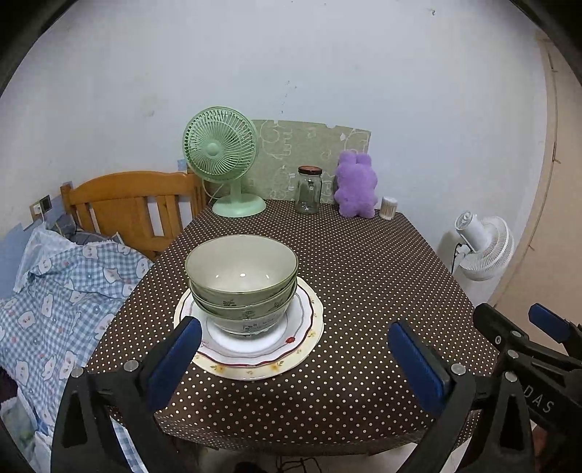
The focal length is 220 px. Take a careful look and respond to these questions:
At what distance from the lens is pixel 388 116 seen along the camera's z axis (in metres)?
0.603

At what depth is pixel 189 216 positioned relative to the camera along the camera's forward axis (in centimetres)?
80.9

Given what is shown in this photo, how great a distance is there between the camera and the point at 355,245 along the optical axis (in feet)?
1.782

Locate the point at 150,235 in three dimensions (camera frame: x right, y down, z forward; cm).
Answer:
(-63.3, -7.7, 84.5)

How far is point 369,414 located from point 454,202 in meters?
0.897

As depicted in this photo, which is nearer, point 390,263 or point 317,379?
point 317,379

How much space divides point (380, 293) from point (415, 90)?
0.703 metres

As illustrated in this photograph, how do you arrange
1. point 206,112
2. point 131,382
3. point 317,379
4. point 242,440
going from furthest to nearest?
point 206,112 → point 317,379 → point 242,440 → point 131,382

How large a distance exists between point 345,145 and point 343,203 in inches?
8.11

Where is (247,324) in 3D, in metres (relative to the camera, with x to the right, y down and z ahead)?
(-0.046, 0.071, 0.213)

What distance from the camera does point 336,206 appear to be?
75.9cm

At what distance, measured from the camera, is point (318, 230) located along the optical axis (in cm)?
59.3

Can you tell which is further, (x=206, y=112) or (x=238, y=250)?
(x=206, y=112)

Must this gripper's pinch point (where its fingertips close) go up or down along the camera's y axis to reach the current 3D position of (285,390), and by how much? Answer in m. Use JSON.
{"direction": "down", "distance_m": 0.134}

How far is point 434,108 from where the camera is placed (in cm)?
55.8

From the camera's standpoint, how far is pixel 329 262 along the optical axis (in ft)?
1.547

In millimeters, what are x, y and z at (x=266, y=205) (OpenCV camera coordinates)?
(-89, -159, 729)

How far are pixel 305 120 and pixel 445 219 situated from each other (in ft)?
2.282

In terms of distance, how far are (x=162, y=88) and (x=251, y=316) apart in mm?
852

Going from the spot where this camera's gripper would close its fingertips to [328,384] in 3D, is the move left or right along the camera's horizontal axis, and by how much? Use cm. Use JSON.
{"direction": "right", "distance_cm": 4.5}

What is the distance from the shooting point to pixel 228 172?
54.0cm

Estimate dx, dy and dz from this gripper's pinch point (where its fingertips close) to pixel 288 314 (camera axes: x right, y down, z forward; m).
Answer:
(-0.007, 0.050, 0.172)

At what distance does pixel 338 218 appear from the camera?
0.674 m

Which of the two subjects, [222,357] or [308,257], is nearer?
[222,357]

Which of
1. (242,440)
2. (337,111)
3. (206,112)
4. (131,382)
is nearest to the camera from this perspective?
(131,382)

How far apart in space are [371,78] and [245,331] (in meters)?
0.785

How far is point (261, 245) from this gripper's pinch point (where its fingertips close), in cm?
17.1
